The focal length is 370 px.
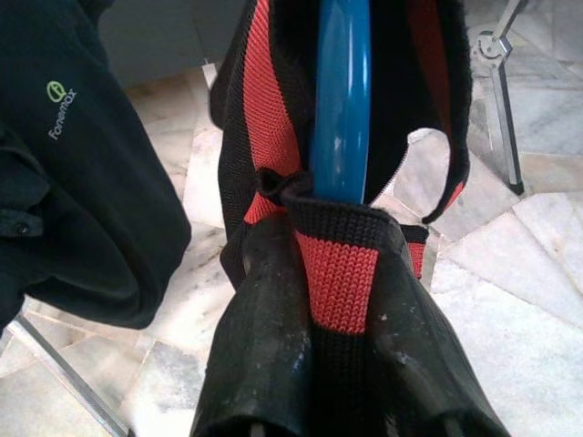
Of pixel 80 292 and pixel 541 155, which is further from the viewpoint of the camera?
pixel 541 155

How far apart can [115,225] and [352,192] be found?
54.4cm

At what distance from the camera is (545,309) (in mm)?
760

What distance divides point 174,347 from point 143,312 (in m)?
0.226

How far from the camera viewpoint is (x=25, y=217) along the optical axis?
0.369 meters

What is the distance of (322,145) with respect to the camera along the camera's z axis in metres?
0.065

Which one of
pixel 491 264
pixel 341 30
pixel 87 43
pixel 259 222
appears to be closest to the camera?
pixel 341 30

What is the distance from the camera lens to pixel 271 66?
82 mm

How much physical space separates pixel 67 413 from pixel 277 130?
909mm

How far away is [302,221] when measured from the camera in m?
0.061

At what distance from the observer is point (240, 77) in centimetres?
9.2

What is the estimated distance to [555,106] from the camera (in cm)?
106.4

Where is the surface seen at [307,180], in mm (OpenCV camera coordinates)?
(3, -8, 72)

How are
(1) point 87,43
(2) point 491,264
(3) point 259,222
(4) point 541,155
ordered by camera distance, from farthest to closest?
(4) point 541,155 → (2) point 491,264 → (1) point 87,43 → (3) point 259,222

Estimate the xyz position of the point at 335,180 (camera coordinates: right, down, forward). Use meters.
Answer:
(0.008, -0.007, 0.065)

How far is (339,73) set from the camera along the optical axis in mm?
63

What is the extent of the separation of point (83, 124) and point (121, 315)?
0.940 ft

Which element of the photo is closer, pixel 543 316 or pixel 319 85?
pixel 319 85

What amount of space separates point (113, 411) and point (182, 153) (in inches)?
26.69

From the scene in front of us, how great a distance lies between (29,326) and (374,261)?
0.681 meters

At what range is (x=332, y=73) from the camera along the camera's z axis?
0.064m

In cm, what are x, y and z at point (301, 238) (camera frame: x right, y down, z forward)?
(0.2, 0.3, 6.2)

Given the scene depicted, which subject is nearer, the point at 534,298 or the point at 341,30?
the point at 341,30
